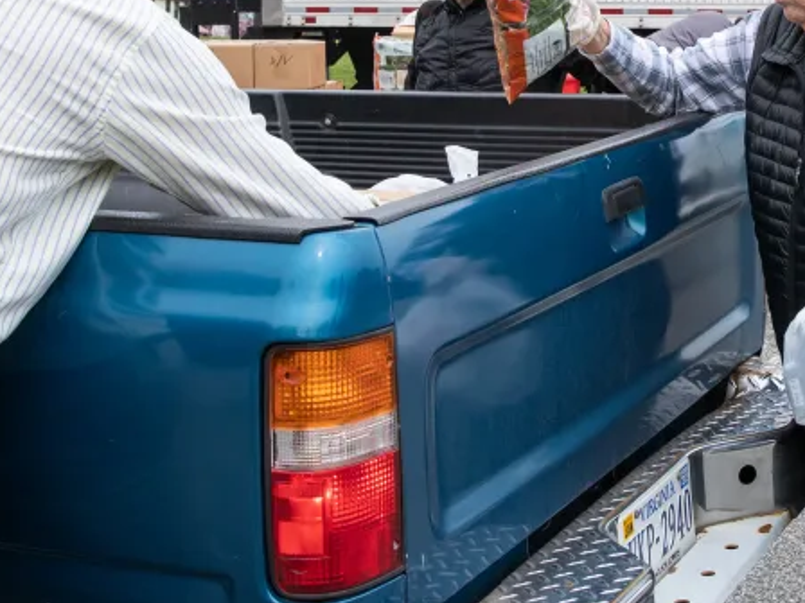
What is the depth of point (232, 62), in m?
9.023
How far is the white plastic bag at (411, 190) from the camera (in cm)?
282.8
